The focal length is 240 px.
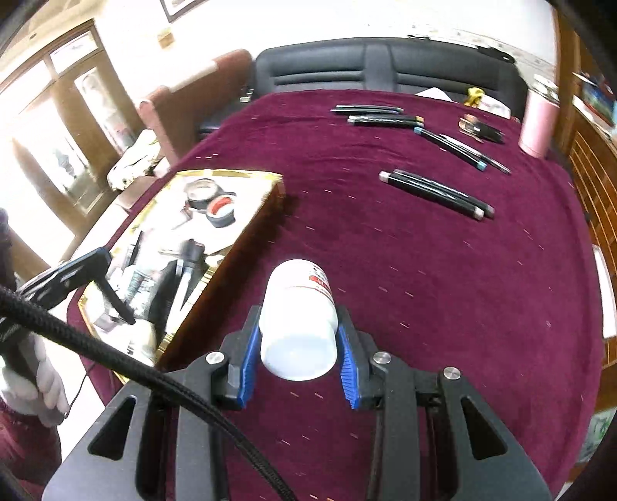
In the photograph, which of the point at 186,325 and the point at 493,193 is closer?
the point at 186,325

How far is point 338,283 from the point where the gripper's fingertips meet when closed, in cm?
11.4

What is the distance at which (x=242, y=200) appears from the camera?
11.74 inches

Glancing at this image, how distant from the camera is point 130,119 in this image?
211.0cm

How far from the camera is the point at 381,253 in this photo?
0.243 meters

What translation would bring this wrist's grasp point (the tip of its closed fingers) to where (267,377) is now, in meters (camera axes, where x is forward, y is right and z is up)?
(0.067, -0.028, -0.077)

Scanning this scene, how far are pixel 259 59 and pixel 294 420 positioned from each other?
1821 mm

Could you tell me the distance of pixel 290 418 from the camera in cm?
17.0

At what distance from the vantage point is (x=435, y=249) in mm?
228

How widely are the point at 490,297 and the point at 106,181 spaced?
3.333m

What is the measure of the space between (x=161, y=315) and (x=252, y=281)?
108 millimetres

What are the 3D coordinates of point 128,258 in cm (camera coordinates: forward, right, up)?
(28.5, -24.6, -0.8)

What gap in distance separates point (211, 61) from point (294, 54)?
0.550m

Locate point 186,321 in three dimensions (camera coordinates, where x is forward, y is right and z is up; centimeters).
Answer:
(21.0, -10.9, -6.7)

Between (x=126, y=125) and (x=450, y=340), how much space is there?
3.439 metres

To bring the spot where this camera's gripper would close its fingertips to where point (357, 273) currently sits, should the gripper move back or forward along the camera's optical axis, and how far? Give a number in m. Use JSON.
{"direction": "forward", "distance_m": 0.108}

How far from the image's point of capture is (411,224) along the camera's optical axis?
0.255m

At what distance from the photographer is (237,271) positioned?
274 mm

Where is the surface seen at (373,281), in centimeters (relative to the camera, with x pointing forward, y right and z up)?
(22.7, 7.5, -2.8)

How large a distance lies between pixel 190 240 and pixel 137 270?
8.4cm

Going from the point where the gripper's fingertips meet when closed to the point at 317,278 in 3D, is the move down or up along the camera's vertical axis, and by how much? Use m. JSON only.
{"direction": "up", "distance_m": 0.025}

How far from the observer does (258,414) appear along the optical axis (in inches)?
6.96

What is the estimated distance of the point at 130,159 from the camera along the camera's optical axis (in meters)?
1.740

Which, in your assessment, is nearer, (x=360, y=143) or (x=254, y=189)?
(x=254, y=189)

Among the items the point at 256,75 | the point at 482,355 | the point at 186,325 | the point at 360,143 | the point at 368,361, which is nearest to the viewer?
the point at 368,361

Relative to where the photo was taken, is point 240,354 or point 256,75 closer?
point 240,354

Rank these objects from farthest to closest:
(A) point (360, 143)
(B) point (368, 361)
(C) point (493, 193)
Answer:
(A) point (360, 143) → (C) point (493, 193) → (B) point (368, 361)
